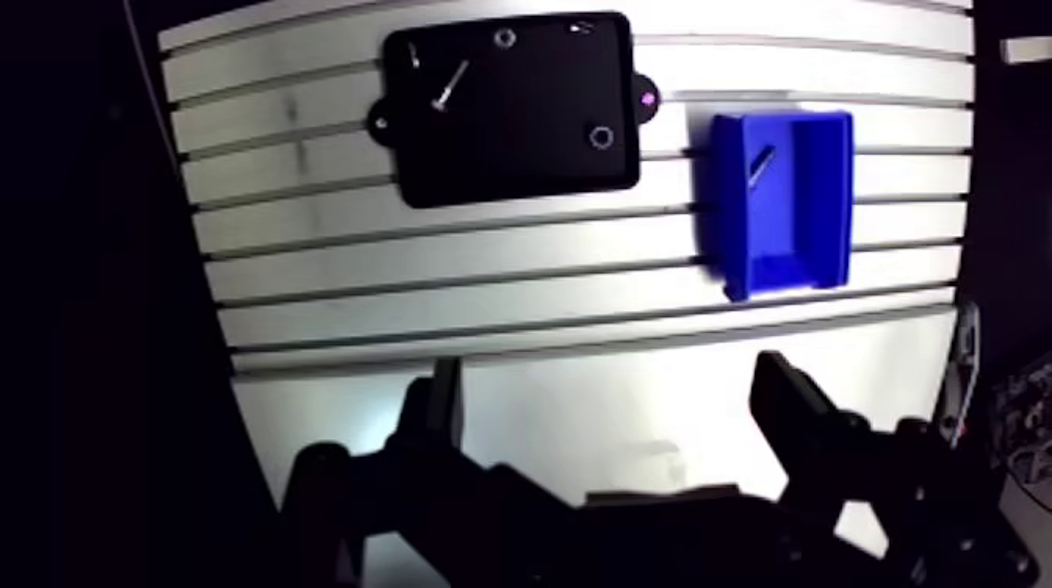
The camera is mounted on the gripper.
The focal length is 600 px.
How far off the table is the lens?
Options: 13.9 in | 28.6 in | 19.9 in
19.9 in
